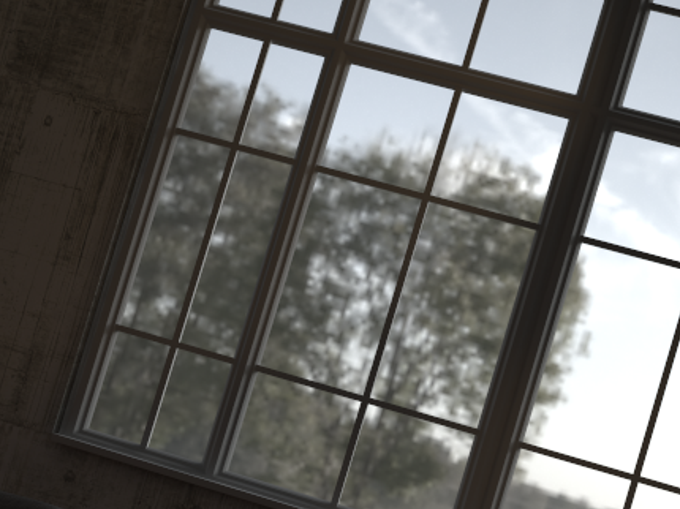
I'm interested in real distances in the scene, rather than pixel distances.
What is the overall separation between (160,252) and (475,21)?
1.94 m

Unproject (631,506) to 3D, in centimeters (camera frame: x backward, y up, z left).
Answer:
(-647, -118, -138)

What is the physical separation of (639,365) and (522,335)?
576 millimetres

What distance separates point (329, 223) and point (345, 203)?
0.42ft

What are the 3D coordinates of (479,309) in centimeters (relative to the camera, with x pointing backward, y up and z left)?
(-679, -26, -68)

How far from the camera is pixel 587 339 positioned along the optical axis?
6665 mm

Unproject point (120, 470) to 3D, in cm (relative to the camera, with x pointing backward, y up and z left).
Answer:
(-691, -106, 108)

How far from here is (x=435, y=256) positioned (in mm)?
6886

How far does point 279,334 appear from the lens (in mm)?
6962

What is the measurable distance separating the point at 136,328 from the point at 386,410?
1.34 metres

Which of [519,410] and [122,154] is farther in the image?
[122,154]

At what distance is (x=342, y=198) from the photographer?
704 centimetres

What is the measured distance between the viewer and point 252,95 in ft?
23.7

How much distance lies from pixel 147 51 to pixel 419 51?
1373 mm

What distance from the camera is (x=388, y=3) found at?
7188mm

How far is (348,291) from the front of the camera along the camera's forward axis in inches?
273

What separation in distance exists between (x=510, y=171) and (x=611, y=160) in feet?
1.61

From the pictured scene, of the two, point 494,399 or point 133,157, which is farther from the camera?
point 133,157

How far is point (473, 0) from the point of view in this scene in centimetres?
711

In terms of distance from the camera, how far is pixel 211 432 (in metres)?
6.93

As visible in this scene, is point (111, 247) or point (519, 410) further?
point (111, 247)
